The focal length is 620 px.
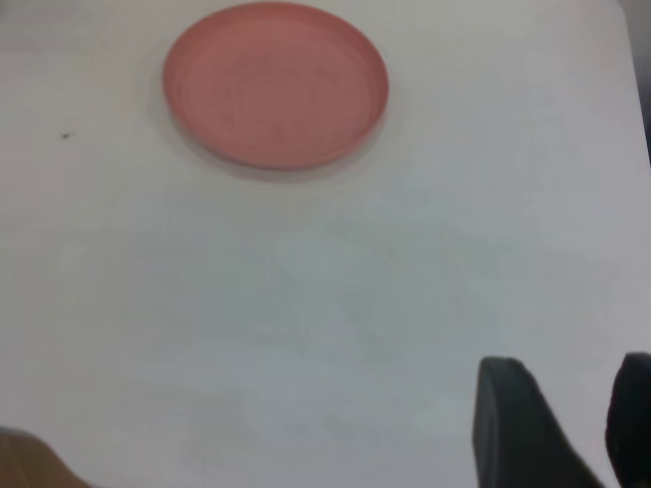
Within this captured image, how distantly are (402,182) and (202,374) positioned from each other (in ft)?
0.77

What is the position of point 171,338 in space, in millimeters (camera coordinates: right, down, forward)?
(-107, 64, 447)

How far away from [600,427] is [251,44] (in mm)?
448

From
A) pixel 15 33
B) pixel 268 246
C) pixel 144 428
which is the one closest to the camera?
pixel 144 428

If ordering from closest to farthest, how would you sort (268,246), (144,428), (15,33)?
(144,428) → (268,246) → (15,33)

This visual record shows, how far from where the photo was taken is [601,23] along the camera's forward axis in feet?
2.19

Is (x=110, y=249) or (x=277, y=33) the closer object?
(x=110, y=249)

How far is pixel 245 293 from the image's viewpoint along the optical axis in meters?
0.47

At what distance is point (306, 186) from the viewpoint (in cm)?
52.7

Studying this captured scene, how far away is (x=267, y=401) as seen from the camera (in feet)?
1.41

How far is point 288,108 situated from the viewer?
0.56 m

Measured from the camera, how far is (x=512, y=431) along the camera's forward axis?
96 mm

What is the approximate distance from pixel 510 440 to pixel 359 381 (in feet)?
1.16

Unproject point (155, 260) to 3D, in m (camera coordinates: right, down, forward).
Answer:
(-0.127, 0.009, 0.480)

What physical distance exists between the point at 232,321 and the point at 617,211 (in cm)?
34.1

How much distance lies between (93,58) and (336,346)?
363 mm

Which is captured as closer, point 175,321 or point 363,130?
point 175,321

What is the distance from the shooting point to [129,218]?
498 mm

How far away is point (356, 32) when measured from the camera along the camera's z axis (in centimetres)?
60.4

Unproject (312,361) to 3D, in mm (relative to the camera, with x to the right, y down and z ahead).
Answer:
(-5, 81, 445)

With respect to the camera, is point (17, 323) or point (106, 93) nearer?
point (17, 323)

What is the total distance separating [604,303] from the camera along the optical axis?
1.603 feet

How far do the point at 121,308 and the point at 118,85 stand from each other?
228mm
